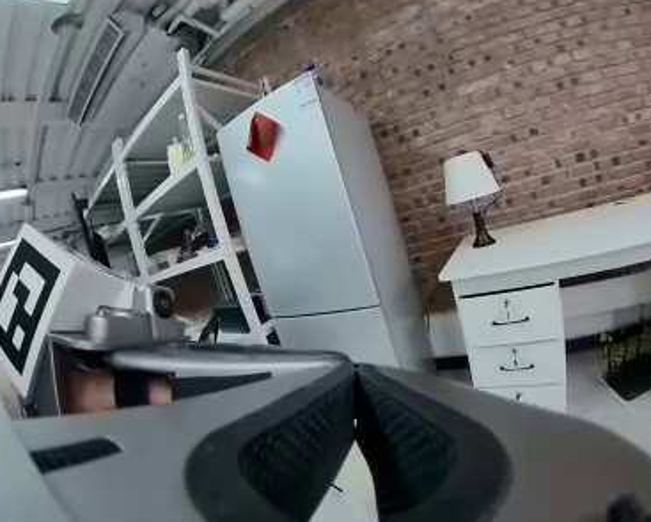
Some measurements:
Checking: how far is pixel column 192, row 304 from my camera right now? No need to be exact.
2596 millimetres
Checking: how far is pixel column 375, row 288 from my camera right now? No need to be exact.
913 millimetres
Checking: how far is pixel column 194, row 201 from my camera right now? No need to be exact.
1797 millimetres
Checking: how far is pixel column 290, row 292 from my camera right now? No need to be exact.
1102 millimetres
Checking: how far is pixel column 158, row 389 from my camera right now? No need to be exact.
104 millimetres
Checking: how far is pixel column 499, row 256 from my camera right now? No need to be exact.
792 millimetres
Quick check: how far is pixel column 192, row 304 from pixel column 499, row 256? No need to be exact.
2667 millimetres
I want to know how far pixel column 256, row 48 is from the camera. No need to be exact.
1581 millimetres
